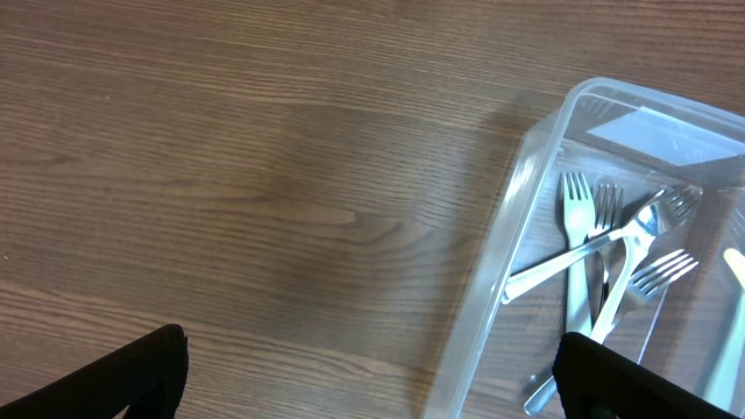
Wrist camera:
The along-axis distance from the fingertips to the metal fork at (650, 281) works out to 19.4 cm.
The horizontal offset in the image from the tool tip to the metal fork at (650, 281) is 23.8 cm right.
